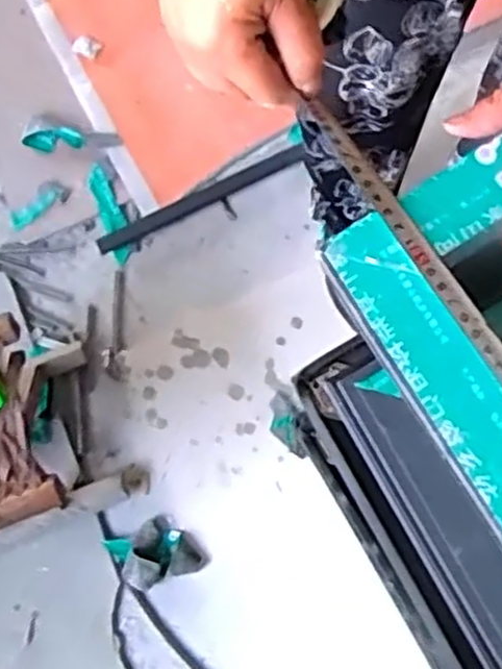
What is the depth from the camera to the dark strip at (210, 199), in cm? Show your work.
Edges: (99, 250), (304, 148)
True size across the line of sight ≈ 37.3 cm
Size in the image = √((304 − 99)² + (250 − 148)²) = 229 px
Focal length ≈ 790 px
Distance from the camera = focal length × true size / size in the image = 790 × 37.3 / 229 = 128.7 cm
